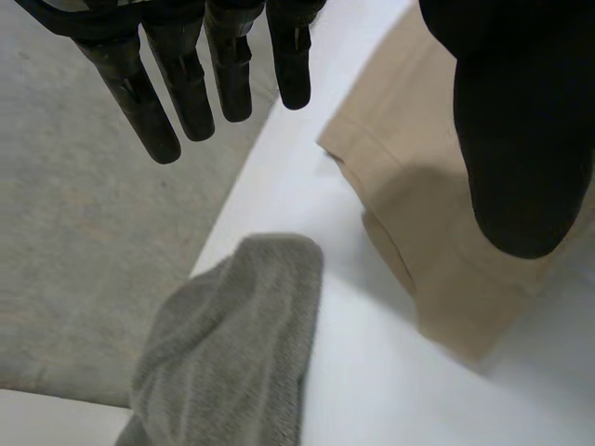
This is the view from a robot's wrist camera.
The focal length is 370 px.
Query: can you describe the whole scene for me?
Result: a black robot hand reaches in from the top over a white surface with a folded tan piece of fabric on it. a grey cloth hangs over the edge of the surface near the bottom. a plain grey floor shows on the left.
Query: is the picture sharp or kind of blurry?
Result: it's a bit soft and blurry overall, especially on the cloth and the floor.
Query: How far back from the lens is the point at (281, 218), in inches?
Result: About 16.0 inches from the camera.
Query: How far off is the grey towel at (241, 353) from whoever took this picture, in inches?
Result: Estimated at 12.0 inches.
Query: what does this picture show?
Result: it shows a black robotic hand above a white tabletop with a tan cloth and a grey cloth on it.
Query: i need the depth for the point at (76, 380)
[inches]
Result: About 22.1 inches.
